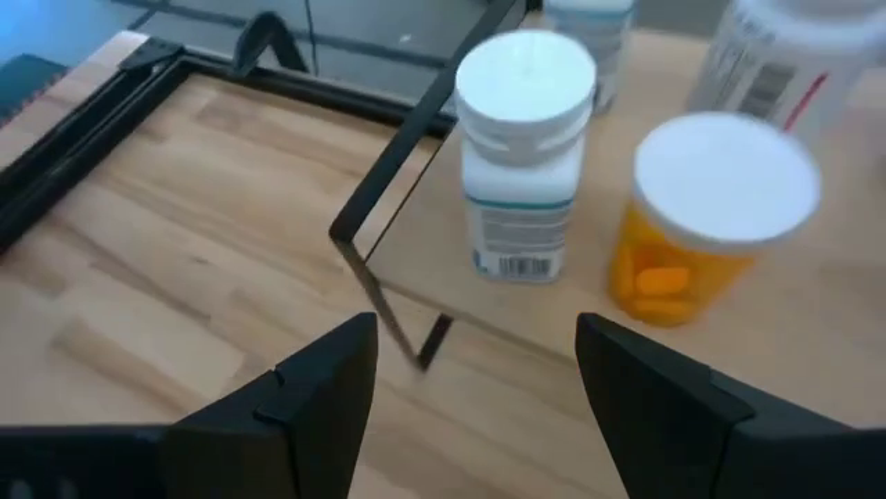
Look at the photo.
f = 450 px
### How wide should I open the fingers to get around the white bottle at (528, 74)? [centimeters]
around 3.6 cm

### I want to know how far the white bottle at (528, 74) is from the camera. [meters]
around 0.126 m

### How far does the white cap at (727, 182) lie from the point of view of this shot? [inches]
around 4.7 in

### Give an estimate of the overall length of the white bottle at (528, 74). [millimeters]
around 91 mm

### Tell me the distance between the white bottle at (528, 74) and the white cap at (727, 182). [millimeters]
around 62 mm

